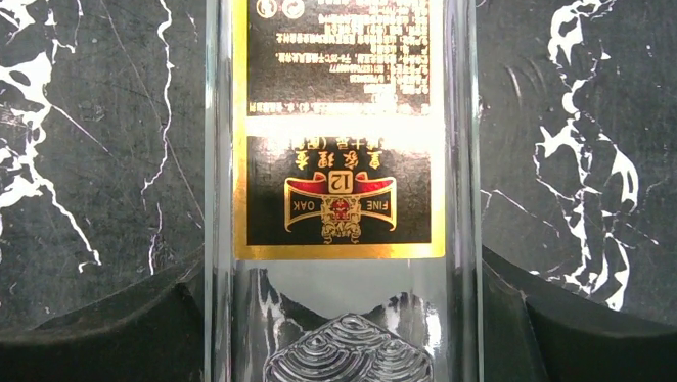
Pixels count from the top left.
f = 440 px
The real-world distance between the spot at pixel (x=126, y=299) and the spot at pixel (x=138, y=187) is approximately 12.1 centimeters.
Looking through the camera, the spot at pixel (x=92, y=259) is about 20.1 centimeters away.
Between the spot at pixel (x=366, y=36) and the spot at pixel (x=657, y=208), the more distant from the lens is the spot at pixel (x=657, y=208).
Between the spot at pixel (x=309, y=304) and the spot at pixel (x=138, y=187), the one lying at greater depth is the spot at pixel (x=138, y=187).
